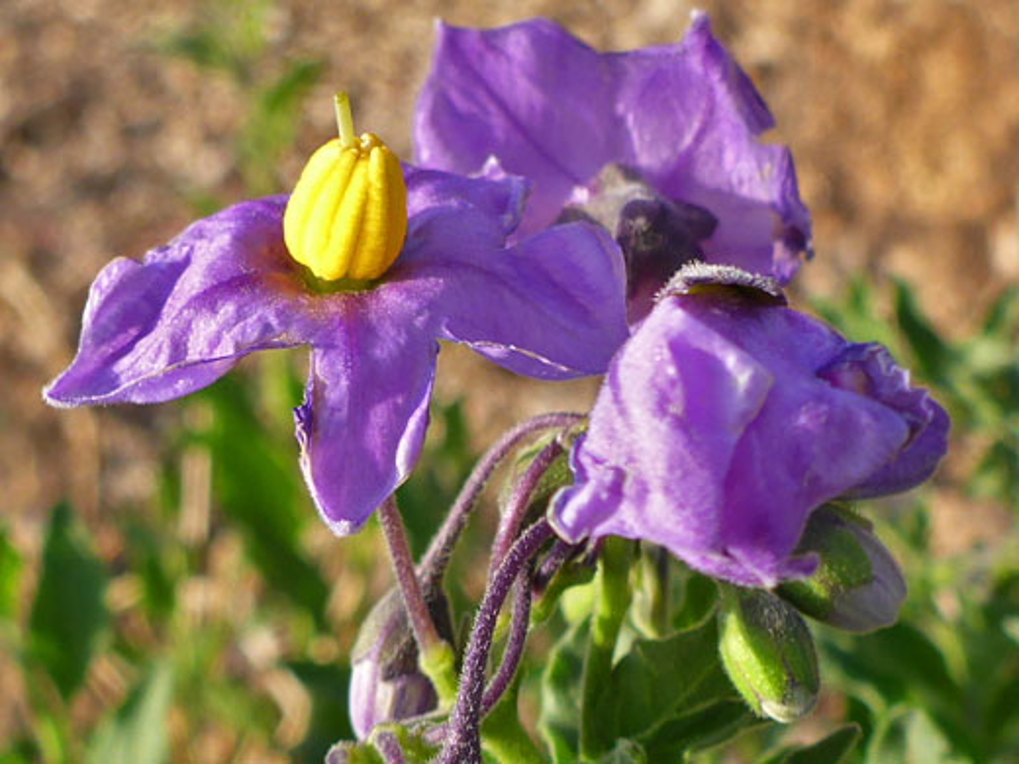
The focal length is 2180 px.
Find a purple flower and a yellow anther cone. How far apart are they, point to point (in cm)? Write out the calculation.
Purple flower: pixel (353, 328), depth ≈ 11.1 cm
Yellow anther cone: pixel (347, 206), depth ≈ 11.2 cm
Gap in the image plane ≈ 0.6 cm
Depth gap = 11.2 - 11.1 = 0.1 cm
Total distance = √(gap in the image plane² + depth gap²) = √(0.6² + 0.1²) = 0.6 cm
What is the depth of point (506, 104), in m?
0.131
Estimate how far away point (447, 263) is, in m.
0.114
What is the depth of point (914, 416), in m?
0.103
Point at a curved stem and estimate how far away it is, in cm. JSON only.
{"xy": [418, 606], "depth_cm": 11.7}
